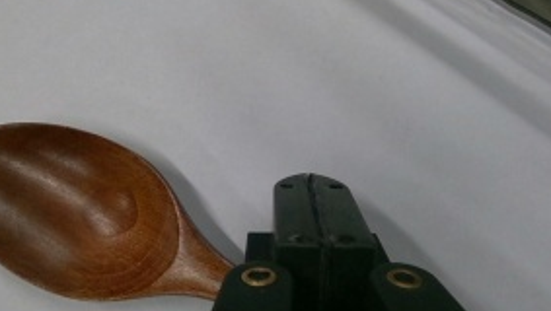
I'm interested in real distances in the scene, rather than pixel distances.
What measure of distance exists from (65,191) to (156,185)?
0.023 meters

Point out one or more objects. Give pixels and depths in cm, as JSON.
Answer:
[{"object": "wooden spoon", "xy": [67, 207], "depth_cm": 10.4}]

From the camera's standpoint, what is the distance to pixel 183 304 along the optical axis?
9.9 centimetres

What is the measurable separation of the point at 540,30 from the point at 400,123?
0.054 m

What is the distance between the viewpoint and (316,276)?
72mm

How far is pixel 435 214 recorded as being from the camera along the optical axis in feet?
0.363

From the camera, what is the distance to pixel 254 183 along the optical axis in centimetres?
11.8

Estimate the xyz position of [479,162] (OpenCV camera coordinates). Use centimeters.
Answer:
(5.5, 0.2, 11.6)

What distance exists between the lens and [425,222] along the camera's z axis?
4.33 inches

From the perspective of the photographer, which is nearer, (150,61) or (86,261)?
(86,261)

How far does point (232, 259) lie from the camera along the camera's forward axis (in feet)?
0.341

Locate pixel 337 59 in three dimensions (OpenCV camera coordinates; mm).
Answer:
(19, -29, 132)

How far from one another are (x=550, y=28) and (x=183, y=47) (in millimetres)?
113

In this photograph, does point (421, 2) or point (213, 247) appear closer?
point (213, 247)

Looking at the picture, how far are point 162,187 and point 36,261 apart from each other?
37mm

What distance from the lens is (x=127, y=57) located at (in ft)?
0.455

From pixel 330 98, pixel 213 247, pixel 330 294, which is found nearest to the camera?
pixel 330 294

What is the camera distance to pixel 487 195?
0.112 metres
